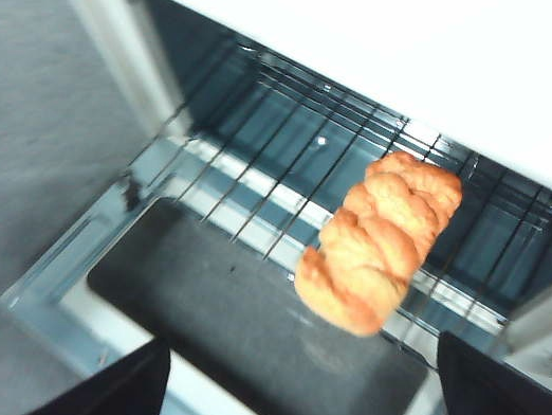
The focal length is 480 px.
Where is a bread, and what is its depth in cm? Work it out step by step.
Pixel: (378, 238)
Edges: (327, 319), (421, 162)
Size in the image = √((421 − 327)² + (319 − 162)²) = 183 px
Physical size ≈ 9.6 cm
Distance = focal length × physical size ÷ size in the image = 480 × 9.6 ÷ 183 = 25.2 cm
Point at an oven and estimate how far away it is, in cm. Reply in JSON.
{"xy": [281, 400], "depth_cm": 32.5}
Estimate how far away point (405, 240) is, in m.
0.238
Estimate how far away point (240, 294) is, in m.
0.356
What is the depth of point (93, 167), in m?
0.405
